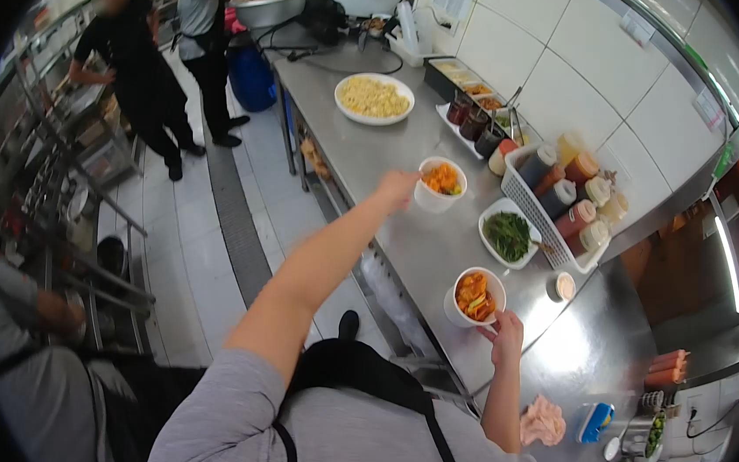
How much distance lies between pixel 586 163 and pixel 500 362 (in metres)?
0.508

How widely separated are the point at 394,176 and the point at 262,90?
5.842 feet

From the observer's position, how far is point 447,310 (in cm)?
50.8

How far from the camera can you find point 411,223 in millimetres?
605

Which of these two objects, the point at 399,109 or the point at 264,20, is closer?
the point at 399,109

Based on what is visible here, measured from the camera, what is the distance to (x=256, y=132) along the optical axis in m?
1.877

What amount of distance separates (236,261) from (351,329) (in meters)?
0.746

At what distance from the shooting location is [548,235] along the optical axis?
54.5 cm

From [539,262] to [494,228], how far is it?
170mm

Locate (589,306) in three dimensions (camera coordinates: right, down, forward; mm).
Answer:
(607, 207, 536)

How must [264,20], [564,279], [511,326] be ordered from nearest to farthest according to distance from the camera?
1. [511,326]
2. [564,279]
3. [264,20]

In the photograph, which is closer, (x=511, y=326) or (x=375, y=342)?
(x=511, y=326)

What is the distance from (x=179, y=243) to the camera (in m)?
1.358

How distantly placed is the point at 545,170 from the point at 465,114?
30.5 cm

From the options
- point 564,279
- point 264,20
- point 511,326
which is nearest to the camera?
point 511,326

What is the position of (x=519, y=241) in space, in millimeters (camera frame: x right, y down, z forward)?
(347, 24, 559)

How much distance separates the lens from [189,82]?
1201mm

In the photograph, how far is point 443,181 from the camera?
1.858 feet

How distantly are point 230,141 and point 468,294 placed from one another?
193.8cm

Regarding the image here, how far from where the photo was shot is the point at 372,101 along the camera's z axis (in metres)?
0.686

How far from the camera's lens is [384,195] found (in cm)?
41.1

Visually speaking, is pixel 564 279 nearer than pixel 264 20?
Yes

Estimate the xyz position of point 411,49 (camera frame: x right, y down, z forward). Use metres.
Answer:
(0.152, -0.671, 0.826)
